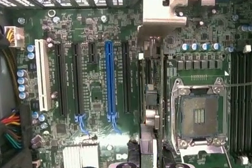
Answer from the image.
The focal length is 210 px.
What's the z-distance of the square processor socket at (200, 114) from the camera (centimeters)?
28.3 cm.

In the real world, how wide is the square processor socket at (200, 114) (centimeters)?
Around 5.1 cm, I'd say.

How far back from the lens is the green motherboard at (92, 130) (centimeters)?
That's 27.4 cm.

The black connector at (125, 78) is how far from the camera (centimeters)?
Roughly 26.9 cm from the viewpoint.

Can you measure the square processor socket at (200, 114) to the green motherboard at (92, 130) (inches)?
~5.7 in

